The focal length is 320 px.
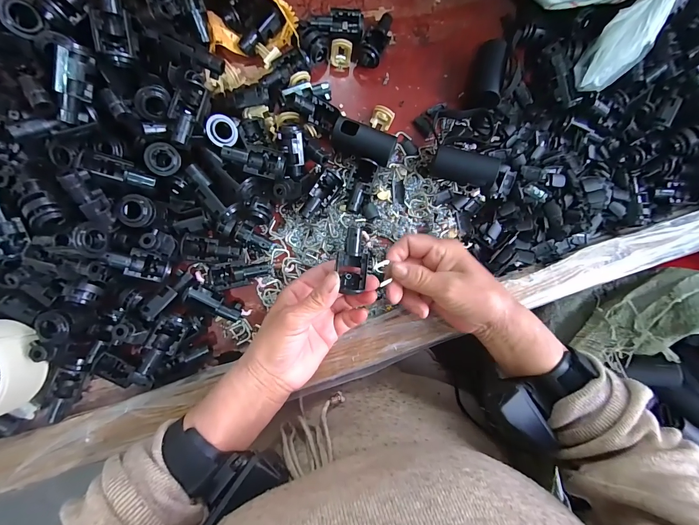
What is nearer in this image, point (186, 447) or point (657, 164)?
point (186, 447)

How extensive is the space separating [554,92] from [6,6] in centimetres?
46.0

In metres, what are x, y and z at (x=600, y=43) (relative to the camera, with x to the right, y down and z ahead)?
(0.242, -0.211, 0.304)

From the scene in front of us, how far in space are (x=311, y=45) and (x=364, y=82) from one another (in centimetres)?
6.4

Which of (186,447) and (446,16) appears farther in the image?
(446,16)

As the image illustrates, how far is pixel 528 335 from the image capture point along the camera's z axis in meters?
0.259

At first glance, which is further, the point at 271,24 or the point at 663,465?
the point at 271,24

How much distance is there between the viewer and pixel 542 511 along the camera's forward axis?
0.592ft

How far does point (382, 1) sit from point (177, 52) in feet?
0.734

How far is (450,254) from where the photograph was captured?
26.2 cm

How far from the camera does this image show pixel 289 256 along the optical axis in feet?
1.061

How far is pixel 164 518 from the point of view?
0.207 m

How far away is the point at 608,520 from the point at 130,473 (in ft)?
1.115

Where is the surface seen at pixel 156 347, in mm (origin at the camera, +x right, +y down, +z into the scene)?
(-169, 74, 276)

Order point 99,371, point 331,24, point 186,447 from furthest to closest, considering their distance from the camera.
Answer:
point 331,24
point 99,371
point 186,447

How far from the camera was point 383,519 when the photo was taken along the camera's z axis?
169 mm

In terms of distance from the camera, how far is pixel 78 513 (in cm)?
20.5

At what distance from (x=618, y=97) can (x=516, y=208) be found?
0.158 metres

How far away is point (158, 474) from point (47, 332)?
153mm

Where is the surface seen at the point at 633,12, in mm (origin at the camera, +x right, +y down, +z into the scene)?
(254, -223, 282)

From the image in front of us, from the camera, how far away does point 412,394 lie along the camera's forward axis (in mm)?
344

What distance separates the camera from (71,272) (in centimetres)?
25.3

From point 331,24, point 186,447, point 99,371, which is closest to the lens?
point 186,447
